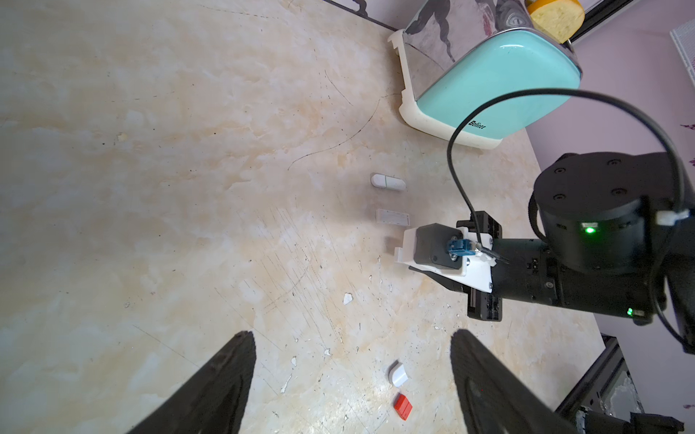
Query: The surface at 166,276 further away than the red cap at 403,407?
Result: no
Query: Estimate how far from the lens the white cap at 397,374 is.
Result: 28.0 centimetres
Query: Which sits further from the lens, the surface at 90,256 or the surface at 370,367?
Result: the surface at 370,367
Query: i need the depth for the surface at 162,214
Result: 21.2 centimetres
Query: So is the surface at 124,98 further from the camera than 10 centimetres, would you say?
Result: yes
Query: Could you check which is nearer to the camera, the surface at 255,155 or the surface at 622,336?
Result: the surface at 255,155
